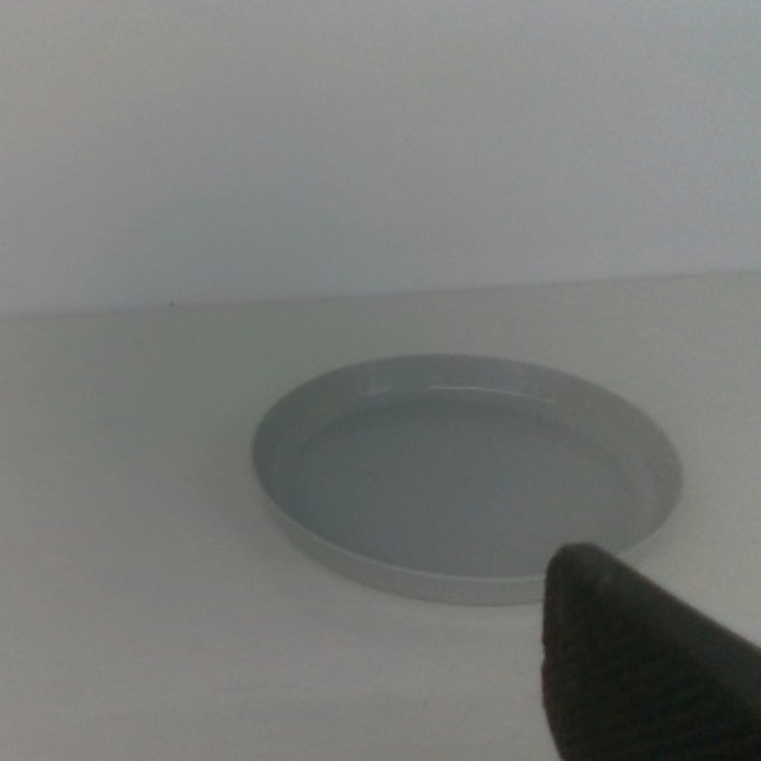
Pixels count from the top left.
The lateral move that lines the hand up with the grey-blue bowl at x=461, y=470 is 10.5 cm to the right.
